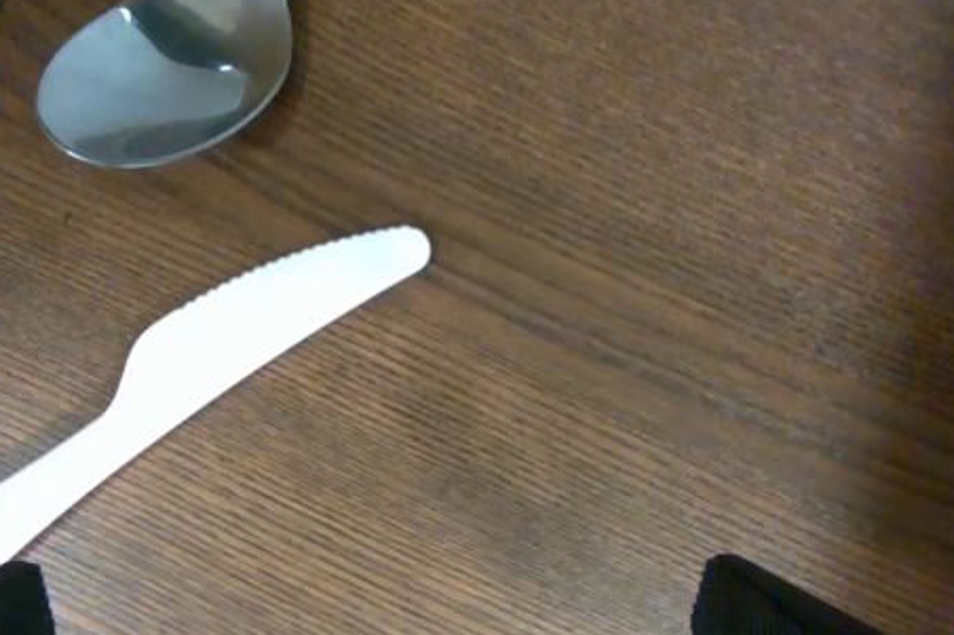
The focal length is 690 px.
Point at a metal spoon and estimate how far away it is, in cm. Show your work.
Pixel: (167, 74)
Edge pixels: (41, 117), (290, 29)
Size in the image = sqrt((290 - 41)^2 + (117 - 29)^2) = 264 px
Physical size: about 6.2 cm
Distance = focal length * physical size / size in the image = 690 * 6.2 / 264 = 16.2 cm
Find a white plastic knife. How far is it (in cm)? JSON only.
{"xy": [241, 323], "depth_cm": 16.0}
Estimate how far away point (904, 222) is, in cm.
16.2
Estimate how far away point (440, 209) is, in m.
0.163
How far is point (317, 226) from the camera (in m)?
0.163
